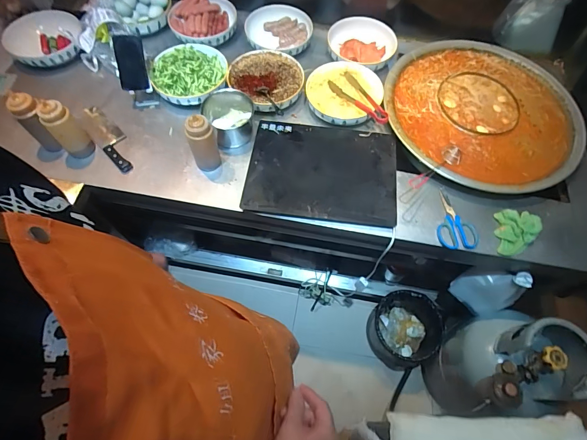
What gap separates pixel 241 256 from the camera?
1468 mm

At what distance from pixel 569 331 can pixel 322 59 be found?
1.098m

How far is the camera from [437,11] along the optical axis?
1.290 metres

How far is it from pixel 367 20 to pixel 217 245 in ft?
3.299

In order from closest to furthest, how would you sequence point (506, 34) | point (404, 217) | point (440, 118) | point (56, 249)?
1. point (56, 249)
2. point (404, 217)
3. point (440, 118)
4. point (506, 34)

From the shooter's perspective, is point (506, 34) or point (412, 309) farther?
point (412, 309)

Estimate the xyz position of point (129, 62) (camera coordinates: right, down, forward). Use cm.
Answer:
(-45.7, -44.1, 97.7)

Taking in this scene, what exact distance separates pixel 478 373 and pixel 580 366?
269 millimetres

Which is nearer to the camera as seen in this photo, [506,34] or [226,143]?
[226,143]

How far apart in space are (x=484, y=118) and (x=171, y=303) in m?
1.034

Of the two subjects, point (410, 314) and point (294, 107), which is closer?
point (294, 107)

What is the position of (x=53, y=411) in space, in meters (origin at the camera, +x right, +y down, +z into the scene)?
(-0.133, 0.106, 0.209)

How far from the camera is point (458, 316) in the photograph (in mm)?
1439

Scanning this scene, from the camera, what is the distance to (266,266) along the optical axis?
144.8cm

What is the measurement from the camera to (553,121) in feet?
3.253

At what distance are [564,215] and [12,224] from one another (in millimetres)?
1149

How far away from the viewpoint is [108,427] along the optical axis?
0.214 metres

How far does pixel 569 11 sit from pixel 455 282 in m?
0.918

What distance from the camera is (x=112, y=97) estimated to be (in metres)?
1.074

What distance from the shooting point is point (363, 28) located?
1.149 m

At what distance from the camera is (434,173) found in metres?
0.902

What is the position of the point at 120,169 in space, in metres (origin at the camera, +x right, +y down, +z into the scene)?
(-0.464, -0.137, 0.960)

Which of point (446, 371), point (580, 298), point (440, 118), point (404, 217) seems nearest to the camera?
point (404, 217)
